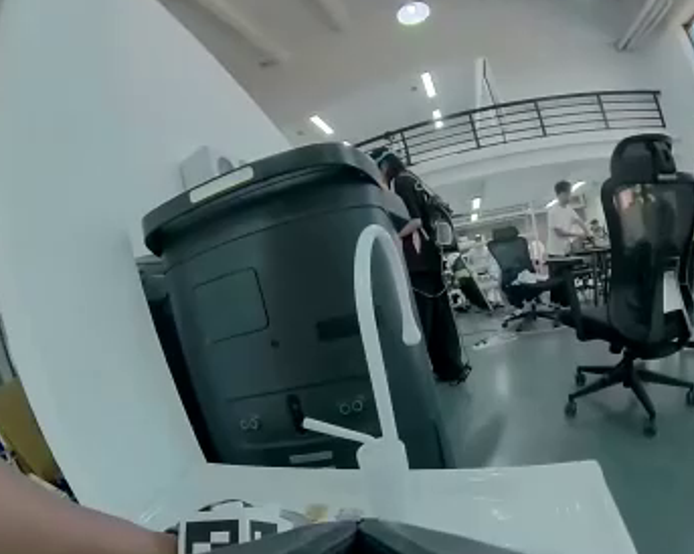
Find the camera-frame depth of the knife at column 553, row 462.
I don't see a knife.

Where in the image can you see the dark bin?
column 290, row 318

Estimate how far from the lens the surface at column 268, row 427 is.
It's roughly 56.6 cm from the lens.

